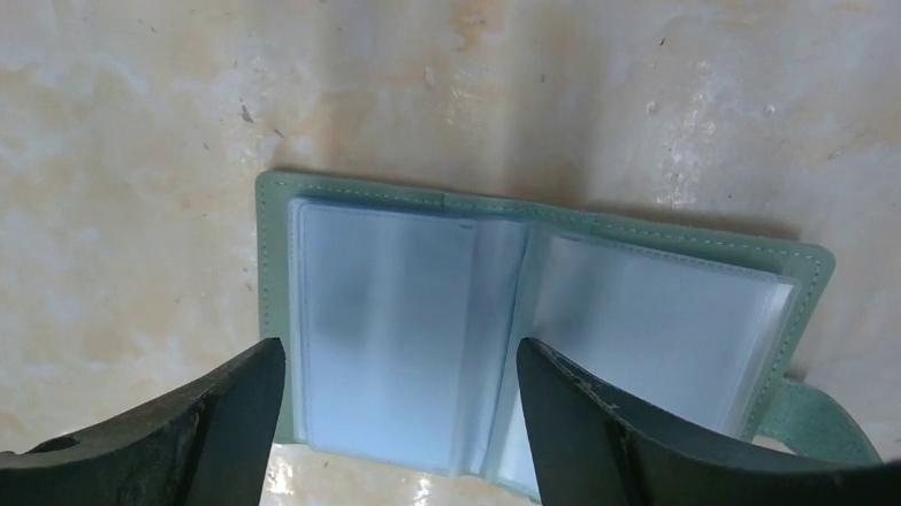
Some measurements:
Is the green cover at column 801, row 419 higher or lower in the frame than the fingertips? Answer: The green cover at column 801, row 419 is lower in the frame.
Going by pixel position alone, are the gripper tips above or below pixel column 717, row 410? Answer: The gripper tips appear above pixel column 717, row 410 in the picture.
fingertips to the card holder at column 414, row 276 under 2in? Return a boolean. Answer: True
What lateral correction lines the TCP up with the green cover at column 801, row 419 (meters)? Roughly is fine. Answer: Just about 0.12m right.
